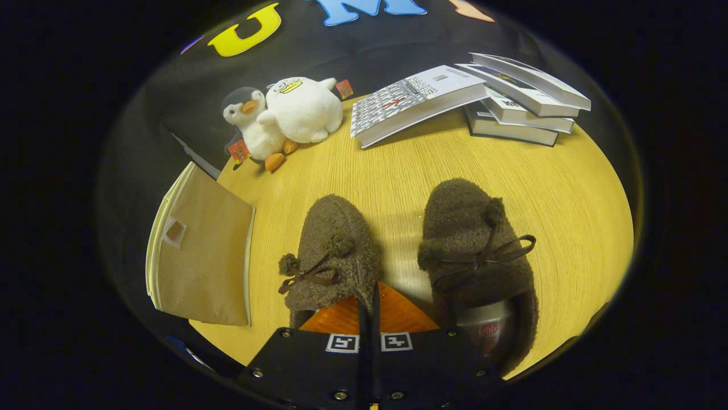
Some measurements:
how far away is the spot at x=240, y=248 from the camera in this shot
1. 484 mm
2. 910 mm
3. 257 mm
3.

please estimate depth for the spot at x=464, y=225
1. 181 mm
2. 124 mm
2.

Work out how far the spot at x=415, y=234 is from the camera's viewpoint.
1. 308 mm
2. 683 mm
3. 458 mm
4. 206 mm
4.

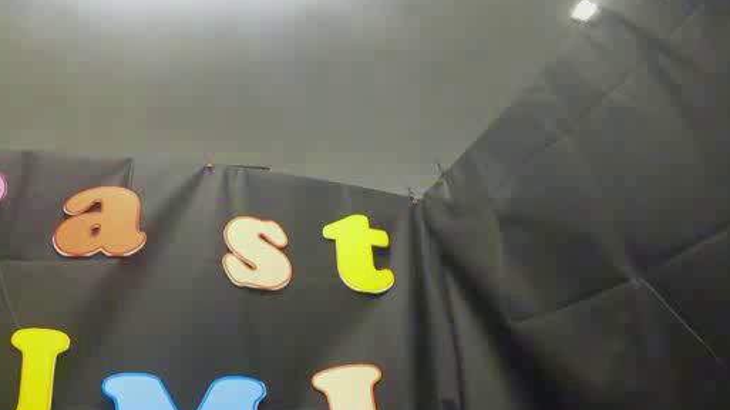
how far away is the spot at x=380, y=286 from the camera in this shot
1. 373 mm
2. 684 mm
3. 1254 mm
3.

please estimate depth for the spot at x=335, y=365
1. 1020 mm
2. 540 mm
1.

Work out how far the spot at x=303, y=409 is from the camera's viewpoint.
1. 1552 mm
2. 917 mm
2.

